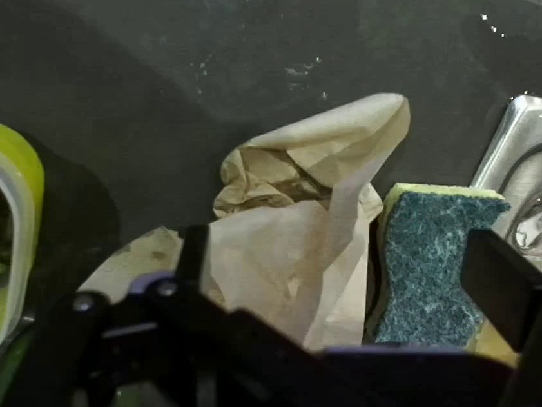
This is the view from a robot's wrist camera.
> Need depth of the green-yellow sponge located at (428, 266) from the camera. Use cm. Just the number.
30.8
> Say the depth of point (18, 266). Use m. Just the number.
0.208
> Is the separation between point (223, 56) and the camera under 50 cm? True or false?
True
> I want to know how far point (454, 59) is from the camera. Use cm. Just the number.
27.6
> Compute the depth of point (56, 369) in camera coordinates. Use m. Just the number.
0.086
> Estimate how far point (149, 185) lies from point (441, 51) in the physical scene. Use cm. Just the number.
18.5
